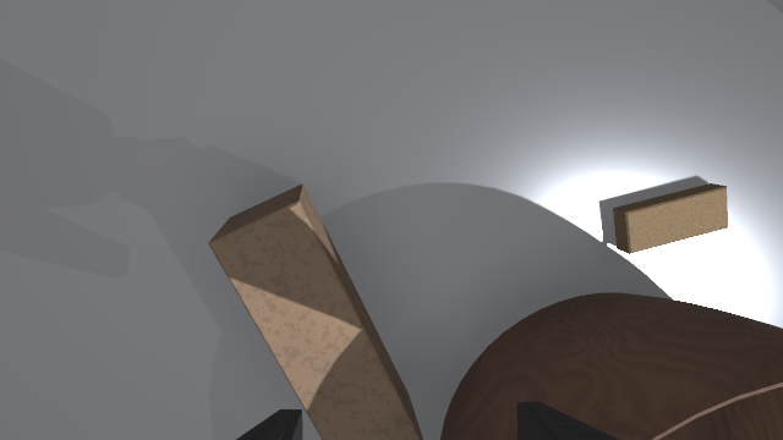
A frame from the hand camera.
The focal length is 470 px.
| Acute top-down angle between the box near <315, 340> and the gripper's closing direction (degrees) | 67 |
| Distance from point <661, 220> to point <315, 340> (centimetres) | 17.0 |
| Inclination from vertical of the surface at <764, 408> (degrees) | 15 |
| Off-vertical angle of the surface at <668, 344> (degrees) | 5 |
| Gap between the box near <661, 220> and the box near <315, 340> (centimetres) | 12.5 |
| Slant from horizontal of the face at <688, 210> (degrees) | 0 |
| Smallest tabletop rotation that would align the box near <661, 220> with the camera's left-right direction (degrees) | 12 |
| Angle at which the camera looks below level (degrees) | 75 |
